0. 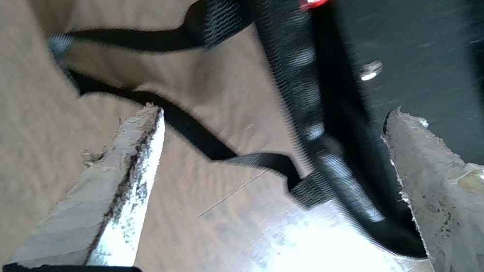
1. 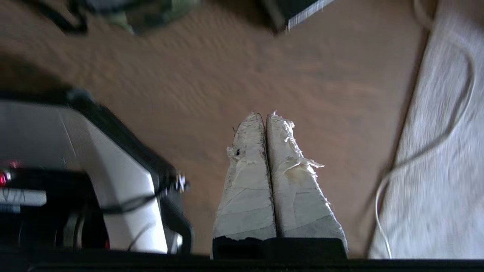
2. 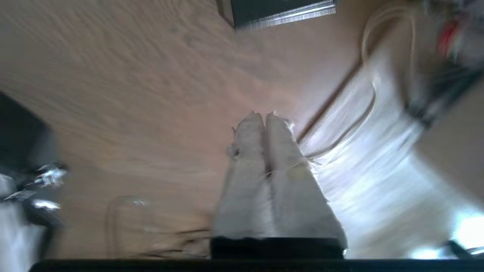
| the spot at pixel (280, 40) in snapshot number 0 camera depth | 13.6 centimeters. |
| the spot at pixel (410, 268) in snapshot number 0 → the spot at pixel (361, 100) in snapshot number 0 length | 46.5 centimeters. |
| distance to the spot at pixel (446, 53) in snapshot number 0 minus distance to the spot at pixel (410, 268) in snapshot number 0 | -34.1 centimeters. |
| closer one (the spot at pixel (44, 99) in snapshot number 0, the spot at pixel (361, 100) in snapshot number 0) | The spot at pixel (361, 100) in snapshot number 0. |
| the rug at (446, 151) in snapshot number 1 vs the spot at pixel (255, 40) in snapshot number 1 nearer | The spot at pixel (255, 40) in snapshot number 1. |
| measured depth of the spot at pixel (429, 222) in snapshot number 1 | 77.6 centimeters. |
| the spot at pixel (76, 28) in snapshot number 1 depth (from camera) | 53.9 centimeters. |
